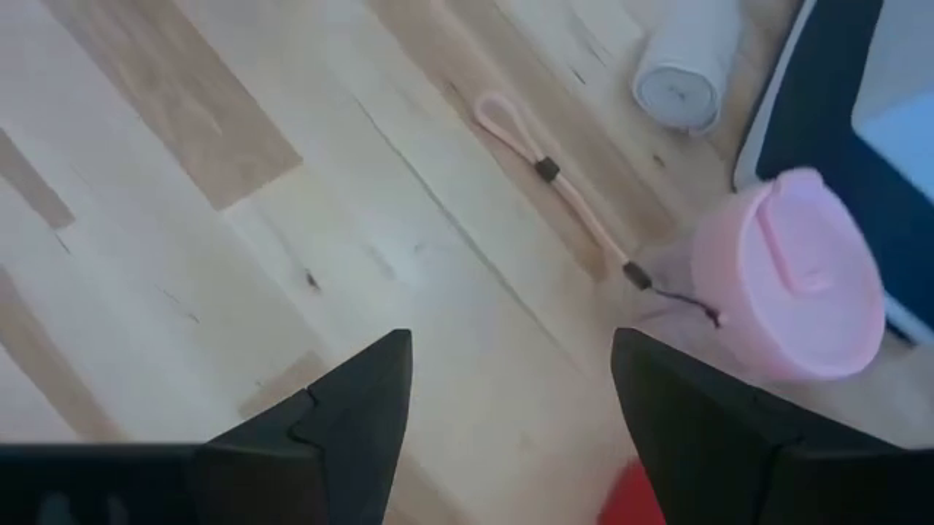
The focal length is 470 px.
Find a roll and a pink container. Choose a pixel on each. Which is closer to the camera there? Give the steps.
Roll: at (686, 64), depth ~ 28.7 cm
Pink container: at (774, 261), depth ~ 20.6 cm
Comparison: 20.6 < 28.7
Closer to the camera: pink container
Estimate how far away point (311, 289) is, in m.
0.22
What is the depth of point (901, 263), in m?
0.30
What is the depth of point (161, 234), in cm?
20.1
